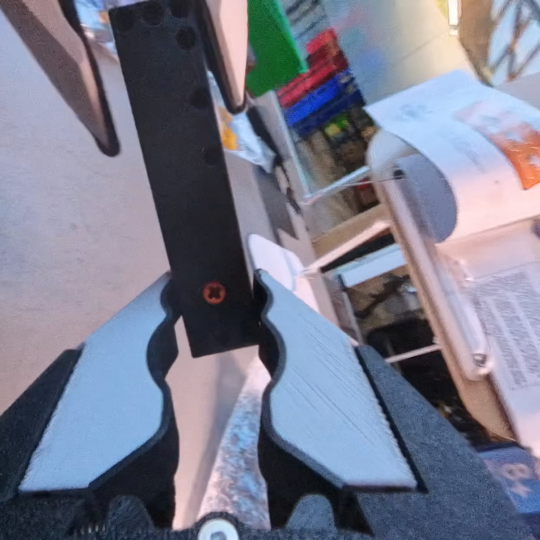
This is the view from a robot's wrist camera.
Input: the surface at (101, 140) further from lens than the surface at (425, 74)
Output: No
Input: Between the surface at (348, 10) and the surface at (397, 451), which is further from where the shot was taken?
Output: The surface at (348, 10)
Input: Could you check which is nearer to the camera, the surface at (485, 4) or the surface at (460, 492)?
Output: The surface at (460, 492)
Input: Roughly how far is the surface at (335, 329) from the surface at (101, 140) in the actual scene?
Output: ~4 inches
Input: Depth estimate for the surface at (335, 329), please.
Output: ~4 inches
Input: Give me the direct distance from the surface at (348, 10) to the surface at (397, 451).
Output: ~224 inches
